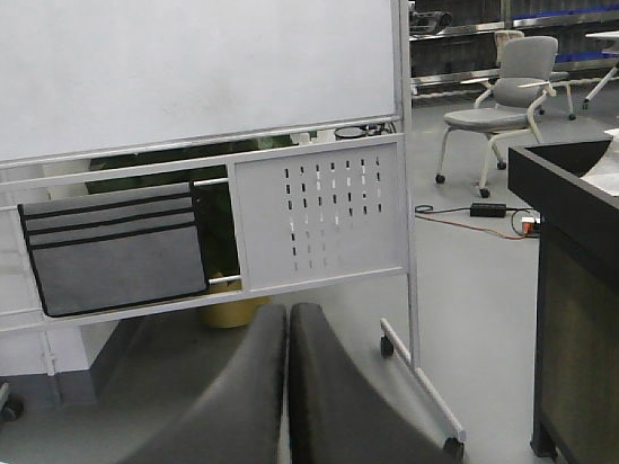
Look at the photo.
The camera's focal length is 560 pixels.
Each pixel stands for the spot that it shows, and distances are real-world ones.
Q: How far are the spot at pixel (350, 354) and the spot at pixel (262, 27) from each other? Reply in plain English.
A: distance from the spot at pixel (350, 354) to the spot at pixel (262, 27) is roughly 1.10 m
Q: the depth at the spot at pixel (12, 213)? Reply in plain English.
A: From where the picture was taken, the spot at pixel (12, 213) is about 1.50 m away.
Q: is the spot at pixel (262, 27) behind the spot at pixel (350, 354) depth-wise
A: No.
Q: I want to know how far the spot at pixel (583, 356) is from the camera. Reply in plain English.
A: From the look of it, the spot at pixel (583, 356) is 1.12 m from the camera.
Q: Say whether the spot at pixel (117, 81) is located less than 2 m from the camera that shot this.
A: Yes.
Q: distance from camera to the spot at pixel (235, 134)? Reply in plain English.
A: The camera is separated from the spot at pixel (235, 134) by 1.31 m.
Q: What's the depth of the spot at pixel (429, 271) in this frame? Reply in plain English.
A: The distance between the camera and the spot at pixel (429, 271) comes out to 2.43 m.
